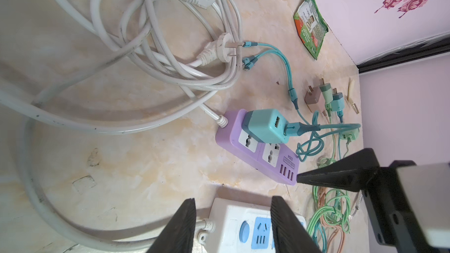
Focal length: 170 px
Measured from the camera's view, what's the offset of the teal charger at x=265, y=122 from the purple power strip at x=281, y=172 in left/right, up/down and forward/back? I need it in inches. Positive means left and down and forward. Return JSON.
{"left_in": 1.6, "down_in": -3.0, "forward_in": -2.9}
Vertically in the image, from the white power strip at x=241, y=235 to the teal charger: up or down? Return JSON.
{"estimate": "up"}
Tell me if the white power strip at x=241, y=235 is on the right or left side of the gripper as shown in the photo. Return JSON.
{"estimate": "right"}
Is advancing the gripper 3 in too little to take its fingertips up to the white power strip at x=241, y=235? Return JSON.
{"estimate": false}
